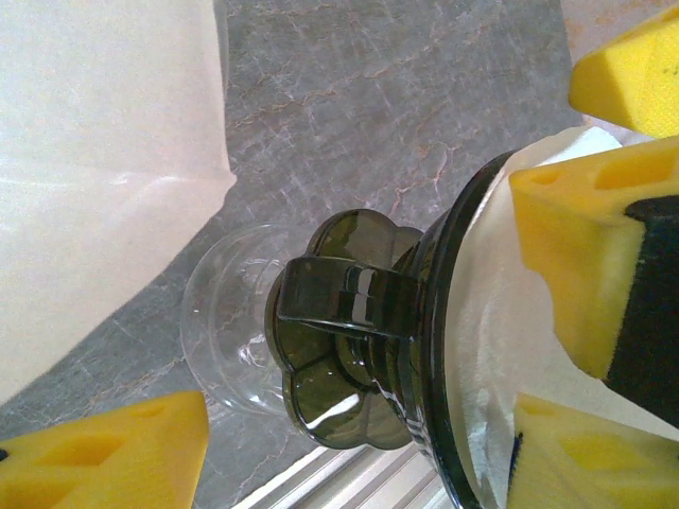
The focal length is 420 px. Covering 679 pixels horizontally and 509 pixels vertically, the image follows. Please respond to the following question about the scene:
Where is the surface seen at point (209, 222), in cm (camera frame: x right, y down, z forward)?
(-7.0, -1.9, 23.3)

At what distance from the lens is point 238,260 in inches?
9.49

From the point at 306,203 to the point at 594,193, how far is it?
0.217 m

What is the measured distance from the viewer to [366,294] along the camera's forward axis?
8.5 cm

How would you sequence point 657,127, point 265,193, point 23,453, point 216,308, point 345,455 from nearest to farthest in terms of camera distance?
point 23,453 < point 657,127 < point 216,308 < point 265,193 < point 345,455

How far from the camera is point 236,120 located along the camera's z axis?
0.808 ft

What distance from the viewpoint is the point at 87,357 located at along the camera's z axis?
7.58 inches

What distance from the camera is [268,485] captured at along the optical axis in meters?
0.243

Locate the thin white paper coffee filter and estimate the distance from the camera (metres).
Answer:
[497, 319], 0.085 metres

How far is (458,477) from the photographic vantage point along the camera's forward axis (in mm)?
82

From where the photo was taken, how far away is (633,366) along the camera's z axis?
0.066 metres

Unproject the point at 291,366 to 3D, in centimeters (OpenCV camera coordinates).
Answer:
(-1.5, 3.8, 14.5)

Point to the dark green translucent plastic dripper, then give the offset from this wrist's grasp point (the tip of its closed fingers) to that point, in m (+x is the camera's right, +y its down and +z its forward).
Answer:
(350, 350), offset (0.005, 0.001, 0.062)

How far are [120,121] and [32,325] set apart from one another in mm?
104

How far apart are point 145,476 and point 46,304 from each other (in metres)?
0.153

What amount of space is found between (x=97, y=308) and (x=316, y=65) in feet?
0.674

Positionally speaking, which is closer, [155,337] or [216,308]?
[155,337]

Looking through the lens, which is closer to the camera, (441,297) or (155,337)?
(441,297)

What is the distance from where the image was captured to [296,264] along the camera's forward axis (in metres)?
0.092
